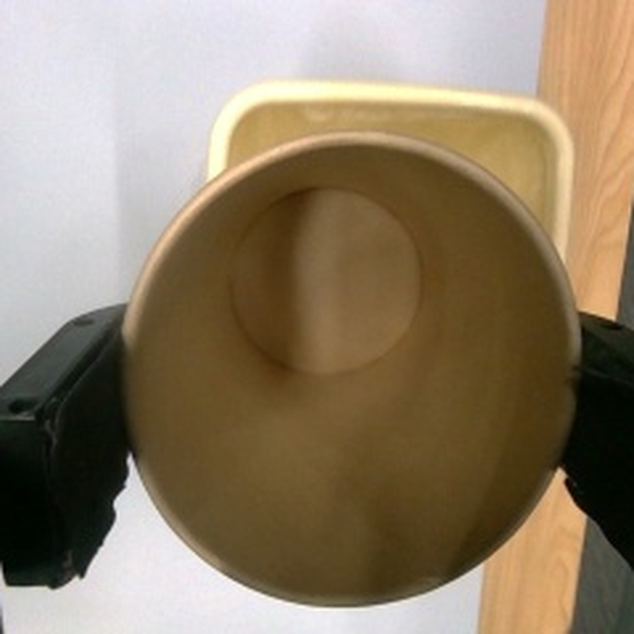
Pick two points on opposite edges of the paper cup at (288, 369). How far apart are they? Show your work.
Real size ≈ 6.6 cm
Opposite edges: (128, 369), (571, 369)
Apparent size = 571 - 128 = 443 px
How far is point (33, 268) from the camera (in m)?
0.375
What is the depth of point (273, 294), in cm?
16.3
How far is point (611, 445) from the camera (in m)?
0.079
